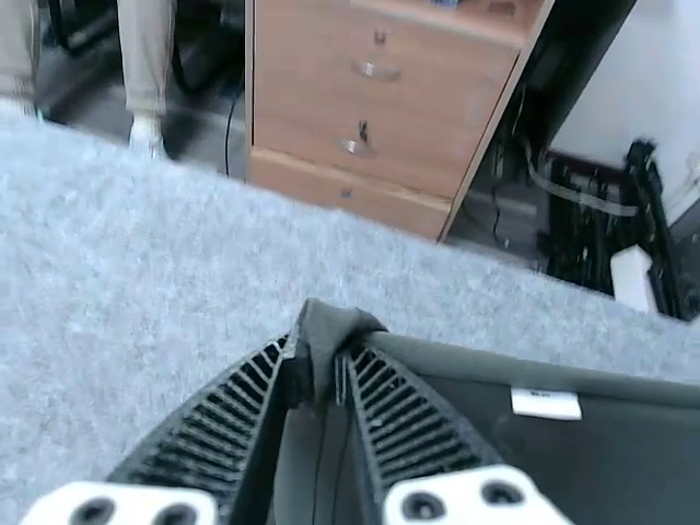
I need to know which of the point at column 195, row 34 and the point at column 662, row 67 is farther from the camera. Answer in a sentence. The point at column 195, row 34 is further away.
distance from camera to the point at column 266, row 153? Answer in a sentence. The point at column 266, row 153 sits about 102.9 centimetres away.
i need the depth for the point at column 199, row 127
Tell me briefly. 135.9 centimetres.
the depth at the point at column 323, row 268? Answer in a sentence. I'd estimate 32.7 centimetres.
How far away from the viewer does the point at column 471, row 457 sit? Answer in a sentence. I'd estimate 8.2 centimetres.
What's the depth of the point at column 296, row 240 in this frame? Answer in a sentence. I'd say 34.1 centimetres.
